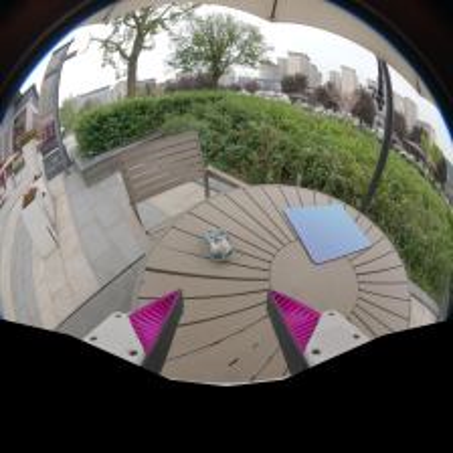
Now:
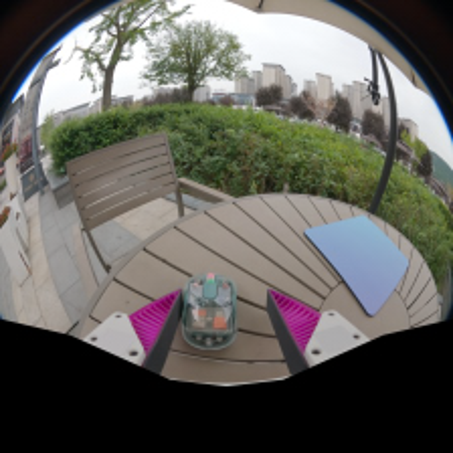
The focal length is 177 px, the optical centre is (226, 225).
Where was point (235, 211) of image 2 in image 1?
[243, 195]
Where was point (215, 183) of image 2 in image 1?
[237, 168]
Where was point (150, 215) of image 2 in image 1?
[178, 194]
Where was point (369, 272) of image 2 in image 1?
[323, 239]
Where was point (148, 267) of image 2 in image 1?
[192, 222]
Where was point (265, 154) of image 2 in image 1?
[283, 146]
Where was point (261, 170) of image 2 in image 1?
[278, 161]
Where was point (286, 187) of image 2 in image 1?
[299, 176]
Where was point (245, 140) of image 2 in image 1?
[265, 132]
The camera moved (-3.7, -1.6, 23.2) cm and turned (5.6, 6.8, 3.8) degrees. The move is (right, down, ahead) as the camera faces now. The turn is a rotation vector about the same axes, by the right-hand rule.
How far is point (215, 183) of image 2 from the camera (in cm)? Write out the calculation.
Same point in image 1: (237, 168)
Lens distortion: small
Without the rotation = (237, 168) rotated by (-5.6, -6.8, -3.8) degrees = (213, 187)
Parallax in y = 187 - 183 = 4 px, too small to triangulate
Depth by eye ~ 197.9 cm
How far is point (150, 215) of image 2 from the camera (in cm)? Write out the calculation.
Same point in image 1: (178, 194)
Lens distortion: too large to triangulate
Depth by eye ~ 167.4 cm
